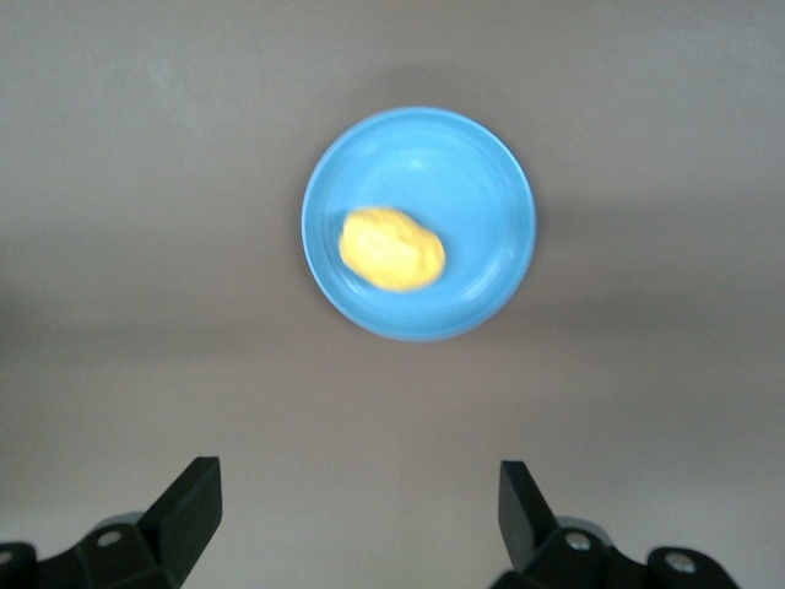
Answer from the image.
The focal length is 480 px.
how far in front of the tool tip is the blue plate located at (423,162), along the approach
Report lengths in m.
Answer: 0.263 m
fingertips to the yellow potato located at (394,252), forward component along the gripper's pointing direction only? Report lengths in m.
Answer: 0.227 m
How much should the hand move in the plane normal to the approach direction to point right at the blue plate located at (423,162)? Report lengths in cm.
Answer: 3.7 cm right / 14.5 cm up
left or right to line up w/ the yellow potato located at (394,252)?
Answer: right
